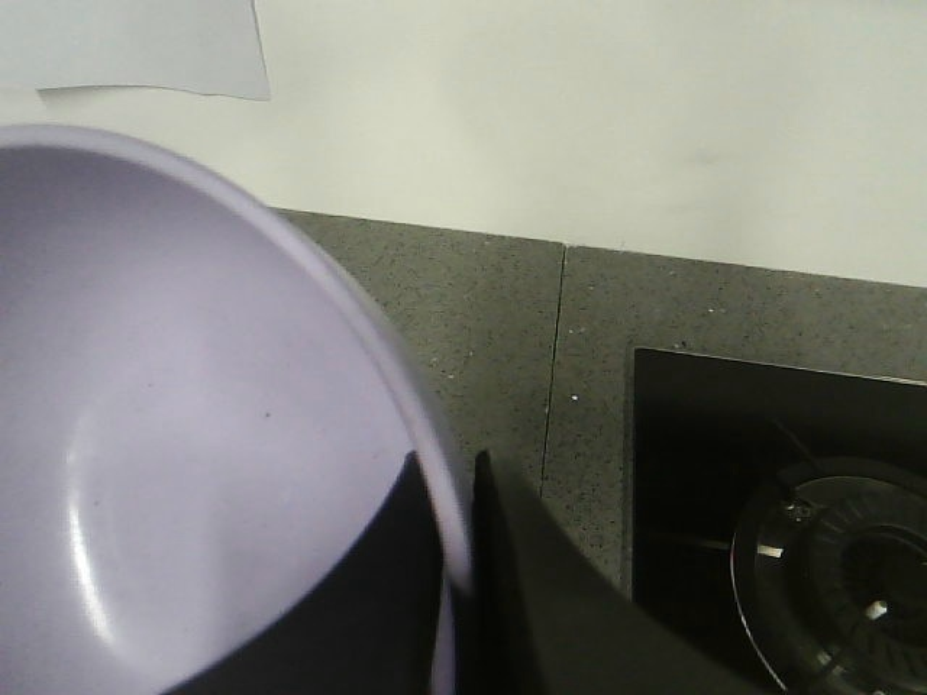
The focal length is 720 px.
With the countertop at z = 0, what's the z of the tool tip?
To bring its tips level with the countertop, the hand must descend 13 inches.
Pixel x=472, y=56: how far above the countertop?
Pixel x=472, y=56 is 7 inches above the countertop.
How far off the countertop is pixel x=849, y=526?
Measured up from the countertop, pixel x=849, y=526 is at 1 inch.
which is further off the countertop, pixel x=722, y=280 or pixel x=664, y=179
Of pixel x=722, y=280 and pixel x=664, y=179, pixel x=664, y=179 is higher.
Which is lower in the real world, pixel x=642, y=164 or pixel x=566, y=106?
The one that's lower is pixel x=642, y=164.
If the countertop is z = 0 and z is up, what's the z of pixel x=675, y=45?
Measured up from the countertop, pixel x=675, y=45 is at 7 inches.
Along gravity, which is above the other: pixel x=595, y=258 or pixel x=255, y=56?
Of pixel x=595, y=258 and pixel x=255, y=56, pixel x=255, y=56 is higher.
